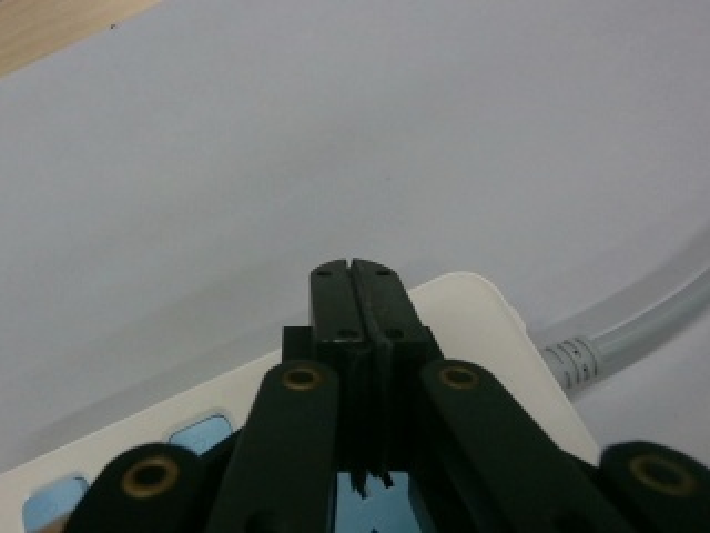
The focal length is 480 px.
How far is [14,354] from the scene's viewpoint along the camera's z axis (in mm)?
171

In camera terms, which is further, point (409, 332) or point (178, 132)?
point (178, 132)

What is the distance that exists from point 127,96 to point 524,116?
176 mm

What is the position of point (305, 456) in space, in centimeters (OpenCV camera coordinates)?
(-0.6, 2.2, 5.6)

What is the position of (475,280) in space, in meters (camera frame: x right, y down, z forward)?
(0.034, 0.004, 0.140)

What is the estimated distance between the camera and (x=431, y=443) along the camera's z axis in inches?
2.78

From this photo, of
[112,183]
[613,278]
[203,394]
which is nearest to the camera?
[203,394]

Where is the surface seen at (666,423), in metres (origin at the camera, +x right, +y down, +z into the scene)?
(0.093, 0.047, 0.152)

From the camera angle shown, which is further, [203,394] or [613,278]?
[613,278]

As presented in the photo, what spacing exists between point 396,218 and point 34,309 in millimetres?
145

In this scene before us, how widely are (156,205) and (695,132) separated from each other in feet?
0.69

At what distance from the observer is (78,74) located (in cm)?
22.5

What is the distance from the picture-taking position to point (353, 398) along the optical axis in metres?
0.08

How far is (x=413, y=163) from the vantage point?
0.630 ft

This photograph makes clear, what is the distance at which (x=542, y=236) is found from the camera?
17.7cm

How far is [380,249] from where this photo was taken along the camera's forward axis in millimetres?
179

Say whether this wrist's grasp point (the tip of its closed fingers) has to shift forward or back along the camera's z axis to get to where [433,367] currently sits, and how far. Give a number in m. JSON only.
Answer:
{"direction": "back", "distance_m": 0.038}

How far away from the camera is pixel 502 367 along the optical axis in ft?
0.43

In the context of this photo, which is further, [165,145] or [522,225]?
[165,145]

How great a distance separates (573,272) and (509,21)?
11.9 centimetres

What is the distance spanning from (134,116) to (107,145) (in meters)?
0.02

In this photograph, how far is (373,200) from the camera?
18.7 cm

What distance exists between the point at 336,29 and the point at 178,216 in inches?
4.49

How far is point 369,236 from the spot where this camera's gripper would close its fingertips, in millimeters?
70

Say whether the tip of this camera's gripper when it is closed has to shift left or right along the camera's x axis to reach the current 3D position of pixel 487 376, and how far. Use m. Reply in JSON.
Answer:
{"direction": "right", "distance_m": 0.021}

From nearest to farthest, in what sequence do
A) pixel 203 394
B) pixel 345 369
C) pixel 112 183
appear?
pixel 345 369, pixel 203 394, pixel 112 183

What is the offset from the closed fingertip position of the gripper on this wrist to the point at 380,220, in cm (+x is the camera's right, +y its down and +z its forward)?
(1.0, -2.5, 6.9)
